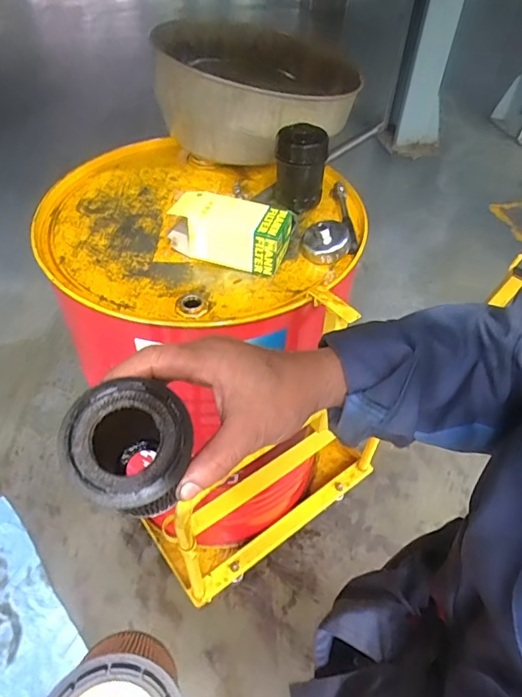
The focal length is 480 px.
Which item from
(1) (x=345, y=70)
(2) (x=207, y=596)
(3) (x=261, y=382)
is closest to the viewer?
(3) (x=261, y=382)

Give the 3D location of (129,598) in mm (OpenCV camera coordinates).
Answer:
(-354, 673, 1305)

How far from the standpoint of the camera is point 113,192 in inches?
35.81

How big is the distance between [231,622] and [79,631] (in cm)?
39.1

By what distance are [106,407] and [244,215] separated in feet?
1.90

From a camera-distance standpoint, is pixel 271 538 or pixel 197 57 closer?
pixel 197 57

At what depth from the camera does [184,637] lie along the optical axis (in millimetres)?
1264

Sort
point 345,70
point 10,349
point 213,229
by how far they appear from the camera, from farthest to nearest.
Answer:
point 10,349 → point 345,70 → point 213,229

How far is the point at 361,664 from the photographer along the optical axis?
0.39 metres

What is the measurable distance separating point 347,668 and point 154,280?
0.56 metres

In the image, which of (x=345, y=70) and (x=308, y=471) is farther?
(x=308, y=471)

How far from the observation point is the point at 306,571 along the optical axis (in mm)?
1357

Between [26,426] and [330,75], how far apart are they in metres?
1.39

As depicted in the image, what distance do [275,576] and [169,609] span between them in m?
0.30

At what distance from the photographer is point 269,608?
1.31 meters

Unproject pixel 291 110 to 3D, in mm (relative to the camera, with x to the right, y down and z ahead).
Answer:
(54, -415, 842)

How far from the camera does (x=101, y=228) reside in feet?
2.71

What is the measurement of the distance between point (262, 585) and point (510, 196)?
230.5cm

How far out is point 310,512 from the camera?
1.34 meters

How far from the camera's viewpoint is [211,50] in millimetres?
1081

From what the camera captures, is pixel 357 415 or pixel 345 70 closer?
pixel 357 415

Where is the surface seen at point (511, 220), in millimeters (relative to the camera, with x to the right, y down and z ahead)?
(1293, -661, 2500)

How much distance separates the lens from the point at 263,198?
0.96 meters
